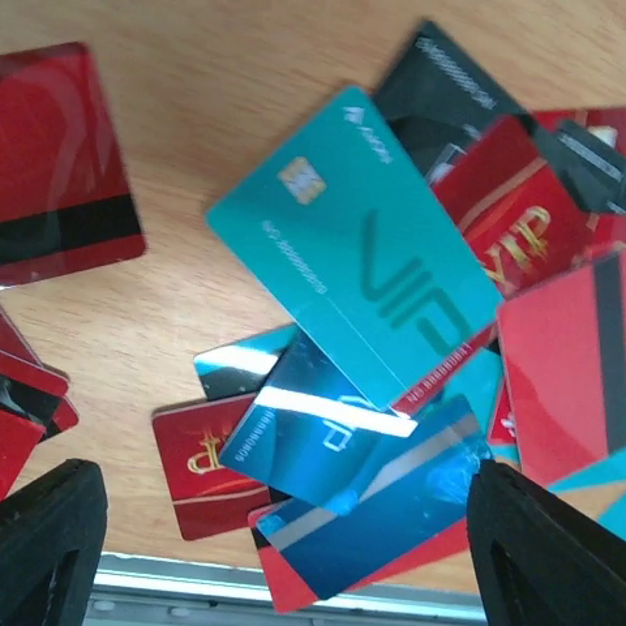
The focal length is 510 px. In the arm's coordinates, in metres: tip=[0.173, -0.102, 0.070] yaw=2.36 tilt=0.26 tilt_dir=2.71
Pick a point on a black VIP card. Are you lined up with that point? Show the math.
Black VIP card: pixel (438, 101)
Where the gripper would land: (235, 346)
Error right in the image ~ 0.058 m
Error up in the image ~ 0.070 m
Image right, in the arm's axes = (cos(yaw), sin(yaw)) = (cos(2.36), sin(2.36)) = (-0.710, 0.704)
Image up, in the arm's axes = (-sin(yaw), cos(yaw)) = (-0.704, -0.710)
Move = error right * image right + error up * image up = 0.058 * (-0.710, 0.704) + 0.070 * (-0.704, -0.710) = (-0.090, -0.009) m
New position = tip + move = (0.173, -0.102) + (-0.090, -0.009) = (0.083, -0.111) m
Distance to move = sqrt((-0.090)**2 + (-0.009)**2) = 0.090 m
Lined up (within 0.02 m)? 0.090 >= 0.02, so no
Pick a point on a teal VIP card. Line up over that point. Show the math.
Teal VIP card: pixel (337, 224)
Where the gripper would land: (235, 346)
Error right in the image ~ 0.030 m
Error up in the image ~ 0.037 m
Image right, in the arm's axes = (cos(yaw), sin(yaw)) = (cos(2.36), sin(2.36)) = (-0.710, 0.704)
Image up, in the arm's axes = (-sin(yaw), cos(yaw)) = (-0.704, -0.710)
Move = error right * image right + error up * image up = 0.030 * (-0.710, 0.704) + 0.037 * (-0.704, -0.710) = (-0.047, -0.005) m
New position = tip + move = (0.173, -0.102) + (-0.047, -0.005) = (0.126, -0.107) m
Distance to move = sqrt((-0.047)**2 + (-0.005)**2) = 0.047 m
Lined up before the move (within 0.02 m)? 0.047 >= 0.02, so no
